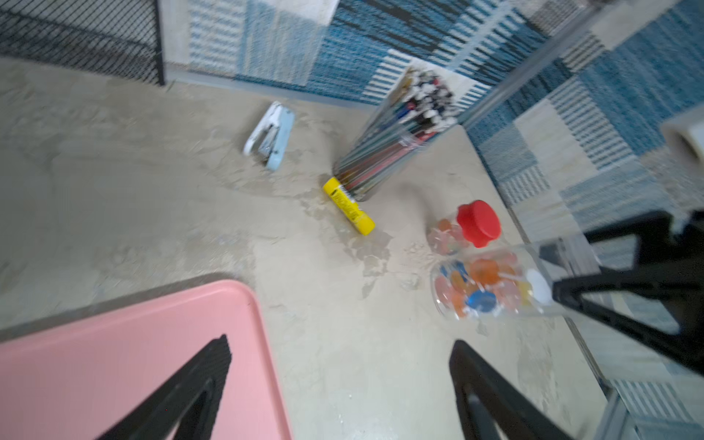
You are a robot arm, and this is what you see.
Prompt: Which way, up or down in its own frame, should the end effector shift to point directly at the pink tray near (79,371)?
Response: down

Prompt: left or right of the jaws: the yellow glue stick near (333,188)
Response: left

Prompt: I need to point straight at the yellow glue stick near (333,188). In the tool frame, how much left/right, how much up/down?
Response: 1.0 cm left / 4.8 cm down

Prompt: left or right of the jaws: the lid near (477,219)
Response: right

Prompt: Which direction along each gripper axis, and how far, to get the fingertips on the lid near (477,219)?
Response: 21.2 cm right / 9.1 cm down / 27.3 cm forward

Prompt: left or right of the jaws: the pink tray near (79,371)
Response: left

